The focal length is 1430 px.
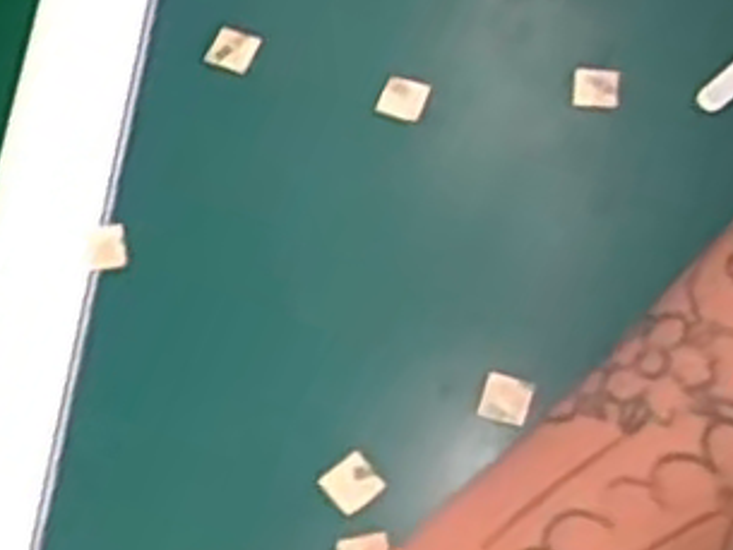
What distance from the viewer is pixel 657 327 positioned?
0.410m

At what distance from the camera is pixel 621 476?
0.384 m

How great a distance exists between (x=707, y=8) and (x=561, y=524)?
241 millimetres

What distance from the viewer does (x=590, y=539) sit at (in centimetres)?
37.8

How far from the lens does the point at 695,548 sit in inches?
15.13

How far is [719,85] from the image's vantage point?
1.643 ft

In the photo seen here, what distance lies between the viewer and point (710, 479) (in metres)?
0.382

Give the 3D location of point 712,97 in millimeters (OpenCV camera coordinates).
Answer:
(123, -63, 501)

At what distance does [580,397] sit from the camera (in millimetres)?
407

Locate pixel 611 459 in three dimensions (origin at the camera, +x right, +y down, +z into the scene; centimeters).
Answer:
(6.7, 5.0, 38.7)

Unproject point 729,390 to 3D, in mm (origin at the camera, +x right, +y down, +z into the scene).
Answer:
(100, 32, 391)

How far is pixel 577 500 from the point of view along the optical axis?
385 millimetres

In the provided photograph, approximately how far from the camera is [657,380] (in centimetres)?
39.8

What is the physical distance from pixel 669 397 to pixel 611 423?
0.018 m
